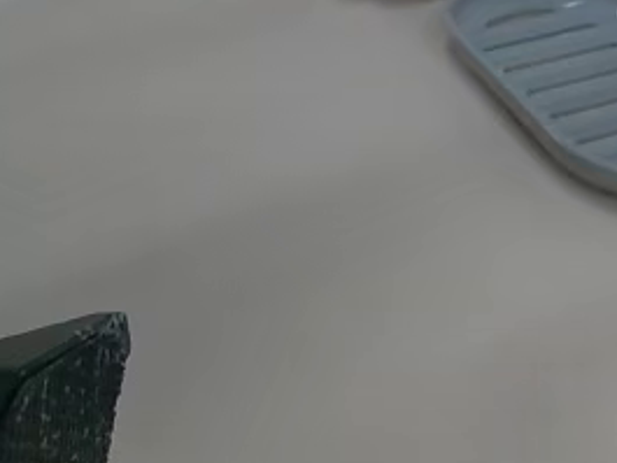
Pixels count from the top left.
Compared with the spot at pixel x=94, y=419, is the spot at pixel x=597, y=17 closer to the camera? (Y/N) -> N
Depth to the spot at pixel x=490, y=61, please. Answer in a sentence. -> The camera is 23.5 cm from the spot at pixel x=490, y=61.
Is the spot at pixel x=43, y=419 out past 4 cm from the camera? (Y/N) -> Y
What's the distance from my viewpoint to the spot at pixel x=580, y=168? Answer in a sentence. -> Its depth is about 19.8 cm.
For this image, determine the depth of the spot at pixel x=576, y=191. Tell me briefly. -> Maybe 20.3 cm.
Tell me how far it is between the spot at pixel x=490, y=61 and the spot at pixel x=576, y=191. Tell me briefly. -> Approximately 5.0 cm.
